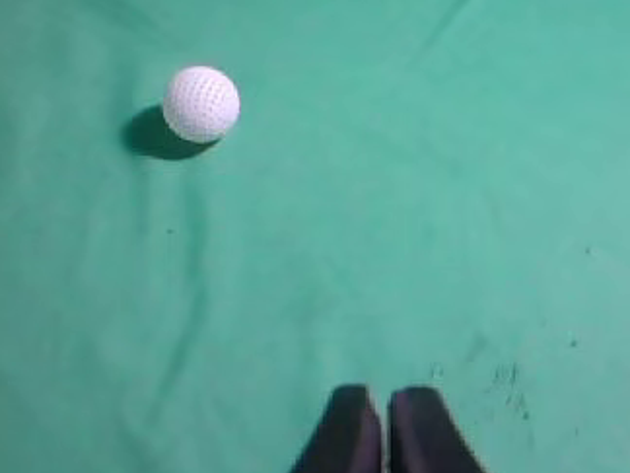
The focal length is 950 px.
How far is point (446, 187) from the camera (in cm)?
50.5
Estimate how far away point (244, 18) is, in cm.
58.5
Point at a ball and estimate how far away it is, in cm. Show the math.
Pixel: (201, 98)
Edge pixels: (189, 141), (213, 69)
Span in the image = √((213 - 189)² + (141 - 69)²) = 76 px
Actual span ≈ 4.0 cm
Distance from the camera = focal length × actual span / span in the image = 950 × 4.0 / 76 = 50.0 cm
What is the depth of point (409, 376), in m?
0.439
